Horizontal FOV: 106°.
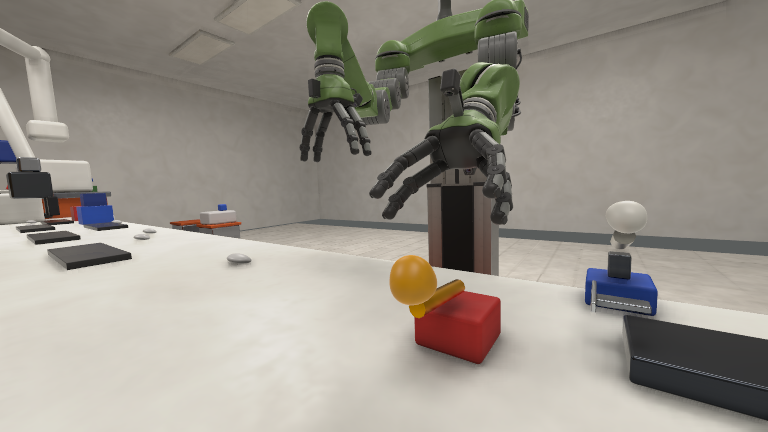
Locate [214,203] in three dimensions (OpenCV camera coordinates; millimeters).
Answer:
(-4080, -301, 7076)

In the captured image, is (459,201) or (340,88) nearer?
(340,88)

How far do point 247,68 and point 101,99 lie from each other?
2.64 m

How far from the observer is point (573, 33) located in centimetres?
500.6

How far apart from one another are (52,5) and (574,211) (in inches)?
334.34

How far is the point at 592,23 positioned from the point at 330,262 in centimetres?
611.8

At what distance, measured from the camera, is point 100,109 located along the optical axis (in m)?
5.42

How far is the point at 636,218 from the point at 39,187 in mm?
3699

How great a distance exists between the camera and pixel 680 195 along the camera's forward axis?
15.450 feet

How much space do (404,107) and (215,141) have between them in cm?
469.0

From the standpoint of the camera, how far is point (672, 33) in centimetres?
457.6

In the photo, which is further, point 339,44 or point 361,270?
point 361,270

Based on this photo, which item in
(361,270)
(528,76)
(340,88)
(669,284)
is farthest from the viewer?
(528,76)

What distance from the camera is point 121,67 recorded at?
5.64 metres

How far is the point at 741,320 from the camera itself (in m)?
0.43

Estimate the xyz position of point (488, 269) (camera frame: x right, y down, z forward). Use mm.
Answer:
(411, 210, 1156)

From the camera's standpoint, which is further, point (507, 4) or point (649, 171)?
point (649, 171)

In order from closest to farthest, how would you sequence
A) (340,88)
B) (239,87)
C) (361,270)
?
(340,88)
(361,270)
(239,87)

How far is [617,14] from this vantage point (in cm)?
447.2

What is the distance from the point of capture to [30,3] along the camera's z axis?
3.73 m

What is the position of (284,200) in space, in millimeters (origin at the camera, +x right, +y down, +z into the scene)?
(-2928, -456, 8651)

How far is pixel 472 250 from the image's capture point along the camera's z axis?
118.6cm

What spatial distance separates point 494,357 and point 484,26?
931mm
